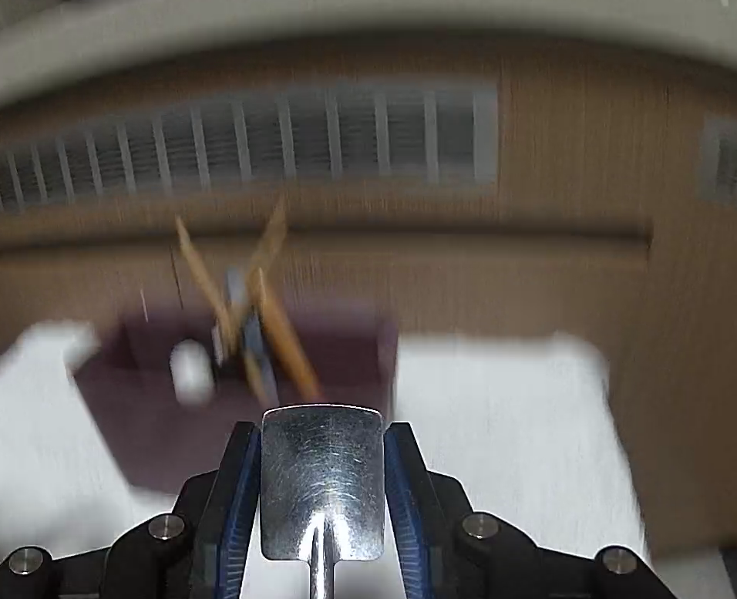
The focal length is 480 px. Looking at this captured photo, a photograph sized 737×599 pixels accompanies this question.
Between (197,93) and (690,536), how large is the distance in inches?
35.35

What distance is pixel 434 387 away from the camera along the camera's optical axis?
380mm

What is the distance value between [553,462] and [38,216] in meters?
0.526

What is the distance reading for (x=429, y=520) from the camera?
0.083m

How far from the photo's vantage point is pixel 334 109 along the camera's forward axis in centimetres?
34.8

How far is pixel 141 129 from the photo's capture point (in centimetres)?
36.1

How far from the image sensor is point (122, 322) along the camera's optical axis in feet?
0.940

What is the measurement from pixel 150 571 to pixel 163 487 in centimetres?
24.0

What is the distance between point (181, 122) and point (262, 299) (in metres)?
0.195

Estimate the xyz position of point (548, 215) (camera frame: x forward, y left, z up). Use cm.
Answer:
(37.5, -15.2, 7.0)

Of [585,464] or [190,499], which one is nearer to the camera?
[190,499]

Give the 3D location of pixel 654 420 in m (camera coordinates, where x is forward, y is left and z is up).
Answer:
(0.463, -0.333, -0.134)

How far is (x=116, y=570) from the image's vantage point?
0.060 m

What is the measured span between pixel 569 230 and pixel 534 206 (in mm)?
41

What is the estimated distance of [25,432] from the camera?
1.054ft

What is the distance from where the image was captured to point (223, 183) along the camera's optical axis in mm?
382

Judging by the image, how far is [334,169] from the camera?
371 millimetres

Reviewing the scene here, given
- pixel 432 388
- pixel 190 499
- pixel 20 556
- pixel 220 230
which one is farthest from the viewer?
pixel 220 230

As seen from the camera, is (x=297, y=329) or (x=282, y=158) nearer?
(x=297, y=329)

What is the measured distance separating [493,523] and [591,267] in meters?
0.364

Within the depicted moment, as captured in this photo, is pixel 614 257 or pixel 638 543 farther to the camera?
pixel 614 257

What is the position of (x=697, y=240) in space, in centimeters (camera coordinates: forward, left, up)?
(36.6, -31.1, 5.7)

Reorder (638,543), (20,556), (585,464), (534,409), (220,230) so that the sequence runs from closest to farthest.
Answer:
1. (20,556)
2. (638,543)
3. (585,464)
4. (534,409)
5. (220,230)
